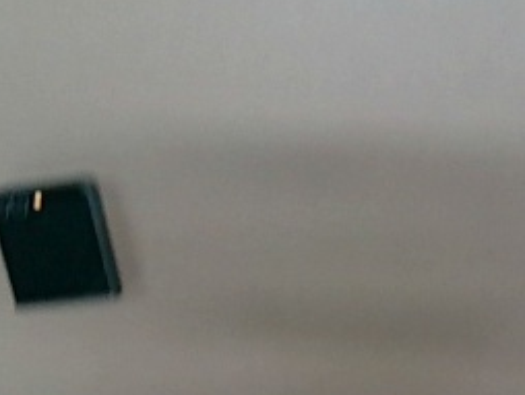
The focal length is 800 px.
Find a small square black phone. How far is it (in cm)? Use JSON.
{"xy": [52, 232], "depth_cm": 52.8}
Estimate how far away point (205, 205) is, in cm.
52.4
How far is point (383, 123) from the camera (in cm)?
49.7
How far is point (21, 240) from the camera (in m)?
0.531
